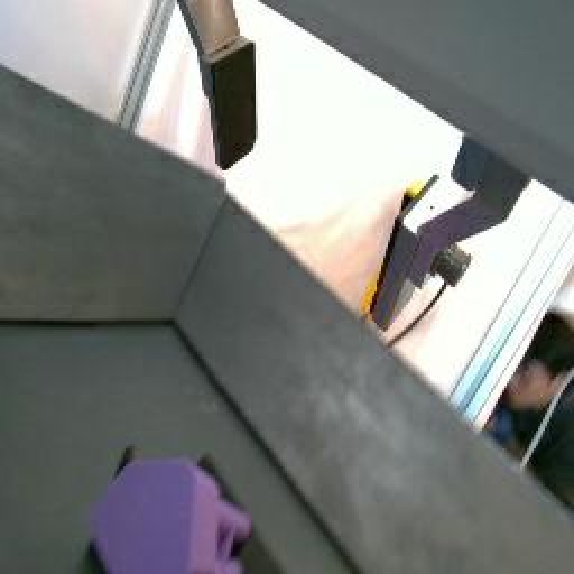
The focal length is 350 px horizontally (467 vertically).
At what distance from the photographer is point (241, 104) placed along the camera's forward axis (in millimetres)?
140

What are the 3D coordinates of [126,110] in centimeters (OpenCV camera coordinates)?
(-41.4, -36.2, 94.0)

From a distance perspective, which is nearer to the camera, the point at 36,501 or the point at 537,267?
the point at 36,501

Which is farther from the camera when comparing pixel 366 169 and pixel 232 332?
pixel 366 169

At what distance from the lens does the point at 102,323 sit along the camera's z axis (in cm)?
44.5

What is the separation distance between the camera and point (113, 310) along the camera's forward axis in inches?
17.74

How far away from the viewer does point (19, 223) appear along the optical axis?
36.7 cm

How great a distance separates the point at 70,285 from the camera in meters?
0.41

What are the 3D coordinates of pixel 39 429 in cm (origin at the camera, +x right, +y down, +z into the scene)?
(-20.5, 9.0, 29.6)

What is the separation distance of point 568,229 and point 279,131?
1.654 ft

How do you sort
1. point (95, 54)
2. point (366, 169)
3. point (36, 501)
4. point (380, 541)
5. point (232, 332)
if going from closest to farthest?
point (36, 501) < point (380, 541) < point (232, 332) < point (366, 169) < point (95, 54)

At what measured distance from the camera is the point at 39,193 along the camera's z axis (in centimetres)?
38.8

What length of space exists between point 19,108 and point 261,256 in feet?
1.14

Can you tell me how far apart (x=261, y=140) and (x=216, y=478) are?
1.847 ft

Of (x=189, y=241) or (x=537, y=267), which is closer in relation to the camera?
(x=537, y=267)

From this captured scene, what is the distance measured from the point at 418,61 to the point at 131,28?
1049 mm

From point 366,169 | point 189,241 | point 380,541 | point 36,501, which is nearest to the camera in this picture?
point 36,501

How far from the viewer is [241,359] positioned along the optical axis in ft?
1.63

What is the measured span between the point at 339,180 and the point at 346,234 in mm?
80

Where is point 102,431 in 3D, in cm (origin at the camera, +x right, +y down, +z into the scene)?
(-16.9, 10.1, 33.0)

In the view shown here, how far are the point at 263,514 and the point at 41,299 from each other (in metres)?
0.30

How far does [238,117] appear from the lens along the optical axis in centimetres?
14.2

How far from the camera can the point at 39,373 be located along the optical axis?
337 mm
